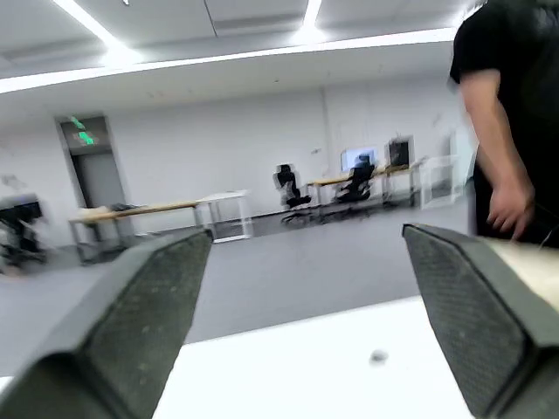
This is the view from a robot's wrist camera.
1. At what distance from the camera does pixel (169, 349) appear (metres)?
approximately 0.070 m
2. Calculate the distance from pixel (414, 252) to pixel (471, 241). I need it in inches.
approximately 0.9 in
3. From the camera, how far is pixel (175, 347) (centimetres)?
approximately 7.3 cm
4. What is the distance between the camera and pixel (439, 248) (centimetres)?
approximately 7.4 cm
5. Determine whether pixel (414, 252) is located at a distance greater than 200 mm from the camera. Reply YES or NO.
NO
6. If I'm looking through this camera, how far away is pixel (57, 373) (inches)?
approximately 1.7 in
